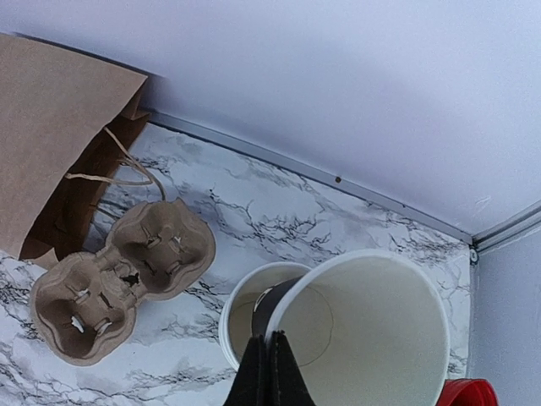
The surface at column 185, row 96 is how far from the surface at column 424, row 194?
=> 39.9 cm
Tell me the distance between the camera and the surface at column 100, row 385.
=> 23.6 cm
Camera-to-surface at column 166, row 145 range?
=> 39.0 cm
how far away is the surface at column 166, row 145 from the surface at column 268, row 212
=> 17.1 cm
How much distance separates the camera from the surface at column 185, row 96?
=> 38.3 cm
